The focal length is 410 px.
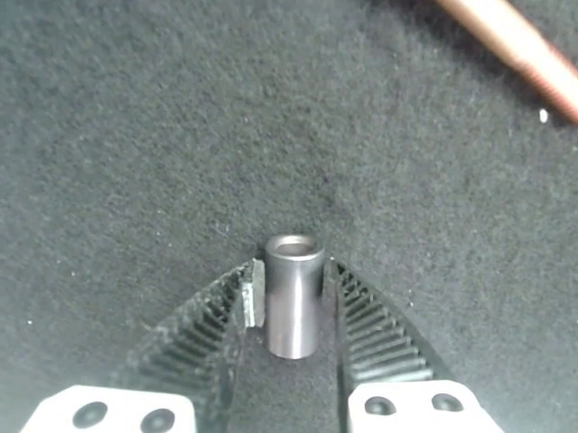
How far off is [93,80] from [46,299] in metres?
0.08

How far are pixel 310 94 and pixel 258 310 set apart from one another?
0.229ft

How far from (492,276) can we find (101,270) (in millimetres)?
140

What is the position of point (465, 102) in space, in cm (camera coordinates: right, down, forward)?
(5.6, -3.4, 13.0)

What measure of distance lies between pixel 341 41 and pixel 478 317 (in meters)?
0.11

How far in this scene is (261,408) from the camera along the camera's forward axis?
0.16 m

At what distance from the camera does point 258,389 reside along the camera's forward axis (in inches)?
6.33

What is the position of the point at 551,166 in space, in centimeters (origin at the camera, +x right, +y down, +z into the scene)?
(8.6, -1.4, 13.3)

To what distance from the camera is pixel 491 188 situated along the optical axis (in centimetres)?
13.6

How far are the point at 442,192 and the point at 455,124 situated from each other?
0.88 inches

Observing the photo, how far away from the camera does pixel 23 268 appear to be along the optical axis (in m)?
0.15

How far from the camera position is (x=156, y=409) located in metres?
0.07

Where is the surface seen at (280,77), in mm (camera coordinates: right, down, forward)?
(-2, -42, 130)

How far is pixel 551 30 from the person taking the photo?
123 millimetres

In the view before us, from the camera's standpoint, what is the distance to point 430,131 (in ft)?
0.43

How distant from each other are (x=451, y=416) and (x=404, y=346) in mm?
22

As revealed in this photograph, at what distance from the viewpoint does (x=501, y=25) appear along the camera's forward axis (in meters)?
0.12

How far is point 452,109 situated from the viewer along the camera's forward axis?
0.13 m
